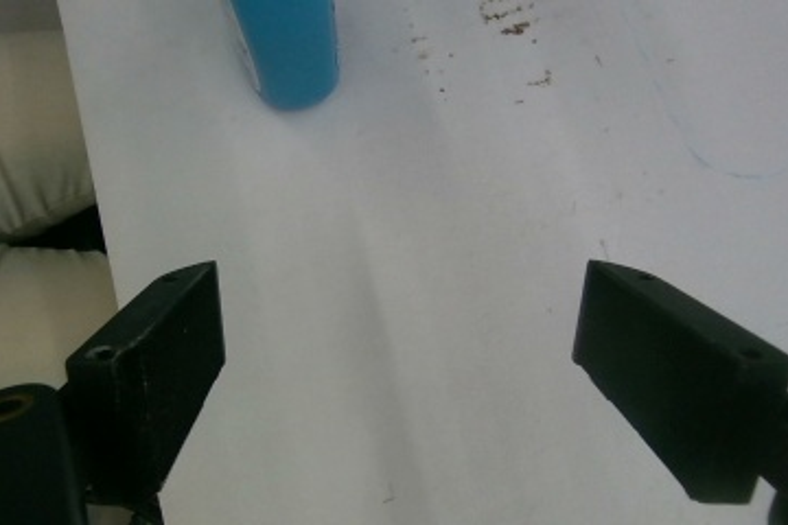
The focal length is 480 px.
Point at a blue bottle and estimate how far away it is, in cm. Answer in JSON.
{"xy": [287, 33], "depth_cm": 19.1}
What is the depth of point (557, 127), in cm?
24.9
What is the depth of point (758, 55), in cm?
25.8
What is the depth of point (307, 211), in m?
0.239
